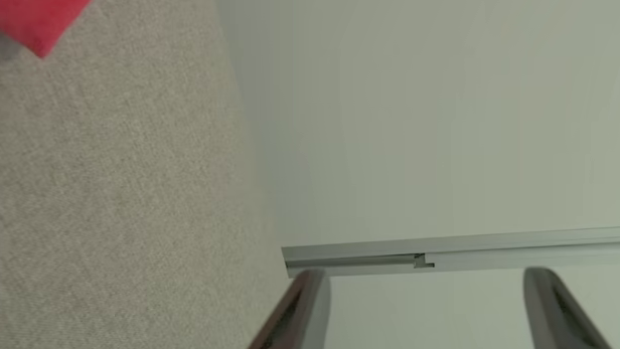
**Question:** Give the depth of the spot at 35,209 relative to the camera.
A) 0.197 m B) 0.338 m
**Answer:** A) 0.197 m

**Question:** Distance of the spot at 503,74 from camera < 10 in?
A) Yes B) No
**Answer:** B) No

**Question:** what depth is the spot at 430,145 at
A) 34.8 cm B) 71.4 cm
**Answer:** B) 71.4 cm

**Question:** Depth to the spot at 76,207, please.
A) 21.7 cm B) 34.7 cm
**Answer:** A) 21.7 cm

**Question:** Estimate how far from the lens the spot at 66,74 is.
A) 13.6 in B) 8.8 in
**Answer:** B) 8.8 in

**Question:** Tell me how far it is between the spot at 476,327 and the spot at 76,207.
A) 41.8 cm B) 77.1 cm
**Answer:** B) 77.1 cm

